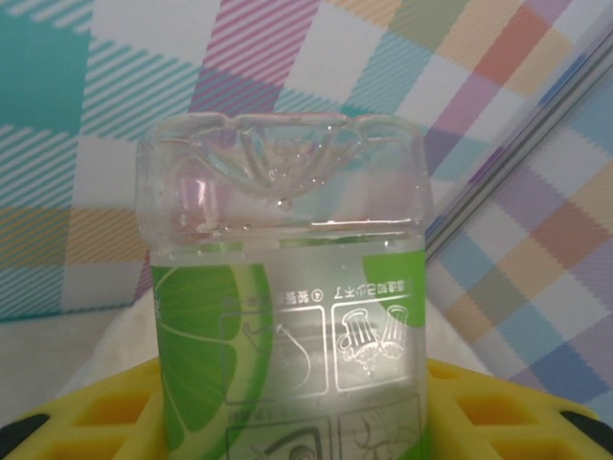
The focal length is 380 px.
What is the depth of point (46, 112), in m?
0.303
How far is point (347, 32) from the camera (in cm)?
37.2
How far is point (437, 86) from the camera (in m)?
0.488
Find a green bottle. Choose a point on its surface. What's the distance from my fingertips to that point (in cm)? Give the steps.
Where the fingertips would meet: pixel (304, 373), depth ≈ 9.3 cm
Green bottle: pixel (288, 288), depth ≈ 5.7 cm
Ahead = object depth − fingertip depth = 5.7 − 9.3 = -3.6 cm
Right of the fingertips ≈ -0.3 cm
Down from the fingertips ≈ -2.6 cm
Distance = √(ahead² + right² + down²) = √((-3.6)² + (-0.3)² + (-2.6)²) = 4.5 cm
